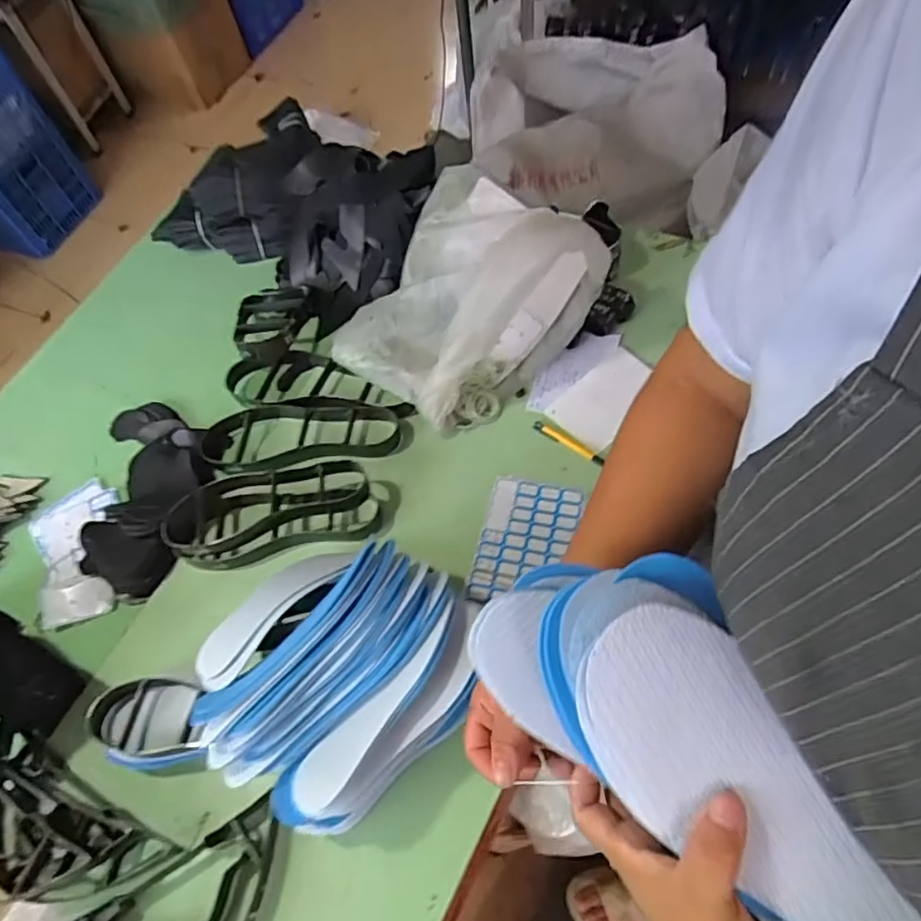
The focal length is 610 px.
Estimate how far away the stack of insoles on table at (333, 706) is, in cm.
67.5
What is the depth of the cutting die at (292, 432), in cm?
90.4
